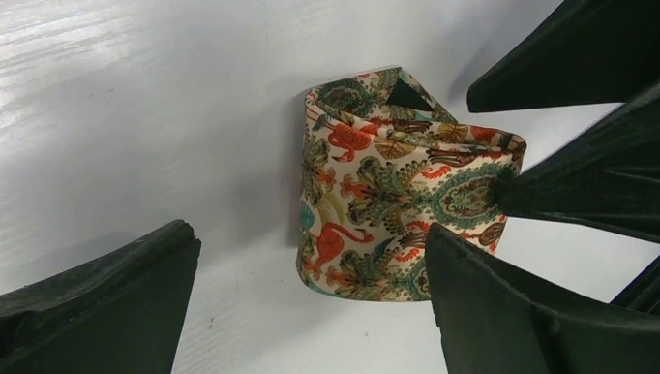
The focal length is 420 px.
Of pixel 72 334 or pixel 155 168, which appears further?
pixel 155 168

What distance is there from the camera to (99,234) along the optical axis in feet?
0.513

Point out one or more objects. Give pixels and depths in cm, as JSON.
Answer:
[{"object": "coil", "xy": [390, 187], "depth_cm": 15.2}]

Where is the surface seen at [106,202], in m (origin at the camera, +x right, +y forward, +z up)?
(-0.084, 0.156, -0.006)

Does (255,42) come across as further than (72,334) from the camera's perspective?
Yes

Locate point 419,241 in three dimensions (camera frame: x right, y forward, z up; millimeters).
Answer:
(34, 162, -21)

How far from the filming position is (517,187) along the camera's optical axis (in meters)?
0.154

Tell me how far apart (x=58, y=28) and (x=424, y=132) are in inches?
5.84

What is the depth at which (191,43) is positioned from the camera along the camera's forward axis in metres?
0.160

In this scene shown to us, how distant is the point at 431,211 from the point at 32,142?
0.142 metres

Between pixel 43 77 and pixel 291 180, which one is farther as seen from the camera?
pixel 291 180

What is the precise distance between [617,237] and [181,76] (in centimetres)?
37.8

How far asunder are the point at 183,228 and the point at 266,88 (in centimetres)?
7.3

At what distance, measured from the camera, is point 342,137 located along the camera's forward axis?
0.152m

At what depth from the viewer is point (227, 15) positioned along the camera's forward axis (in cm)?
16.5

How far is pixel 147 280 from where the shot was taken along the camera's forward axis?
108mm

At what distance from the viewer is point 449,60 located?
0.751ft

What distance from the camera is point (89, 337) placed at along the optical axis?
82 mm
